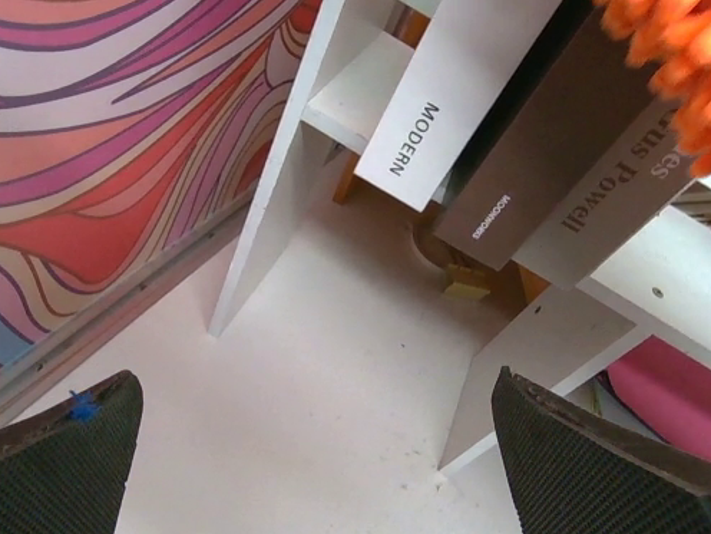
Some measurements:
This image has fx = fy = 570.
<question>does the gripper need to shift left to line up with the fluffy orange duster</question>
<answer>no</answer>
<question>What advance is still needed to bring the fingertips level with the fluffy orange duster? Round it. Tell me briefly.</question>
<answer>6 centimeters or so.</answer>
